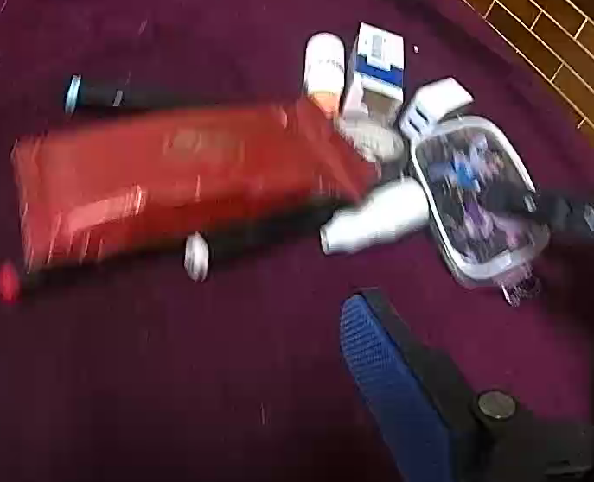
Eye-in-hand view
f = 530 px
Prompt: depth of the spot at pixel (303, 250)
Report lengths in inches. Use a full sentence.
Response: In this image, the depth of the spot at pixel (303, 250) is roughly 11.0 inches.

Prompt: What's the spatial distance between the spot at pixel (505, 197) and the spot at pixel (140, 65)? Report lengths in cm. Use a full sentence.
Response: The straight-line distance between the spot at pixel (505, 197) and the spot at pixel (140, 65) is 24.0 centimeters.

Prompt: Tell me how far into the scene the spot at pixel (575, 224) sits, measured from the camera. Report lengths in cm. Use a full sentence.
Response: The spot at pixel (575, 224) has a depth from the camera of 23.6 centimeters.

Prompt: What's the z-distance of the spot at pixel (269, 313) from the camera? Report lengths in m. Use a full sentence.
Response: Seen from the camera, the spot at pixel (269, 313) lies at a depth of 0.252 meters.

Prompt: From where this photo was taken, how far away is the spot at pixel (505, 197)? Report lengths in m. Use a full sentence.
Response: From the lens, the spot at pixel (505, 197) is about 0.300 meters away.

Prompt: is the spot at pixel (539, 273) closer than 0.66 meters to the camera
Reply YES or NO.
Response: YES

